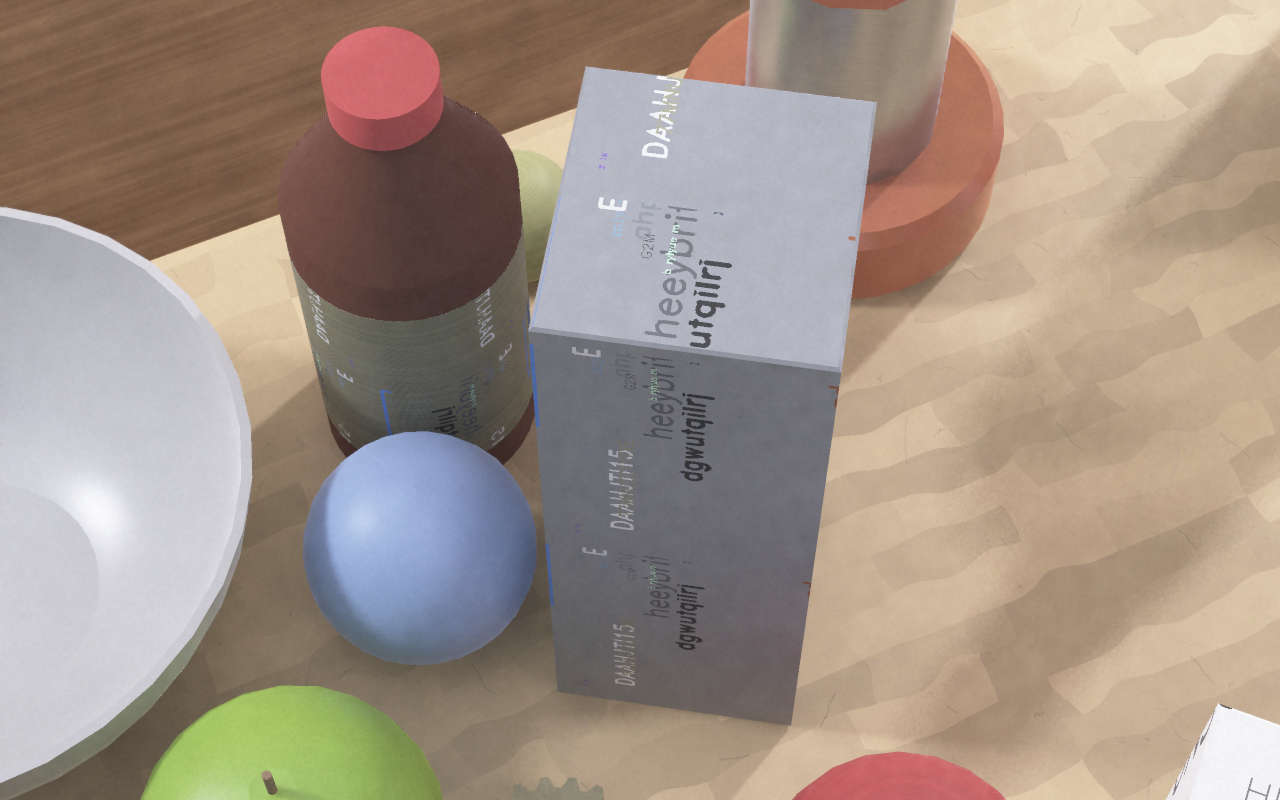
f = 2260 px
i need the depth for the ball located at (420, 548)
61.5 centimetres
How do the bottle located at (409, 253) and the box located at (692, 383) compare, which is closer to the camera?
the box
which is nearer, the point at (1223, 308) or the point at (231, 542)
the point at (231, 542)
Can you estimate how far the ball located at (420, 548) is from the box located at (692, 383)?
14.1 centimetres
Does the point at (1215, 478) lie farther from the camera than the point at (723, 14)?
no
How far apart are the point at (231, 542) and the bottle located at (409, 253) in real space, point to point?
9.1 centimetres
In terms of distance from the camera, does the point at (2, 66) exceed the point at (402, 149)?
yes
